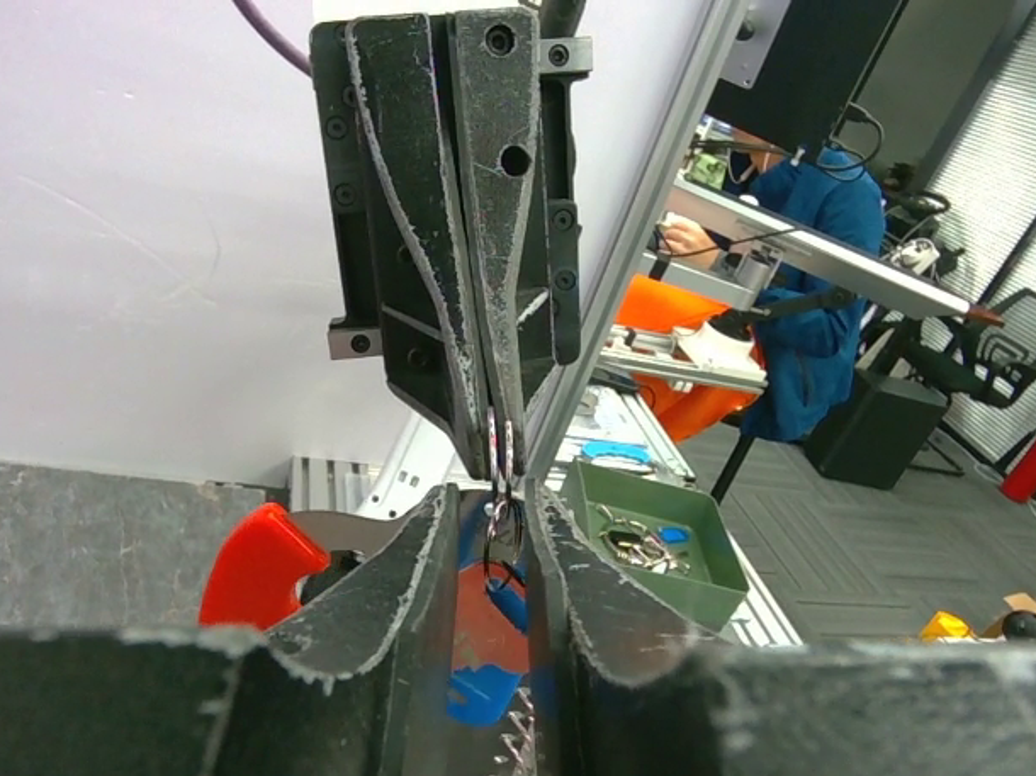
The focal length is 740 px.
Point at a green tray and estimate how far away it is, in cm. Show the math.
Location: (705, 590)
Edge pixels: (571, 463), (745, 592)
Span in pixels = √((745 - 571)² + (592 - 463)²) = 217 px
True span ≈ 25.1 cm
Distance = focal length × true span / span in pixels = 740 × 25.1 / 217 = 85.6 cm
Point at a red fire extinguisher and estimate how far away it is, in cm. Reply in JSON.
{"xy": [1024, 483], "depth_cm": 347.8}
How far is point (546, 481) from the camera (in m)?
0.956
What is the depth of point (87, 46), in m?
0.591
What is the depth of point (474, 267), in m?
0.173
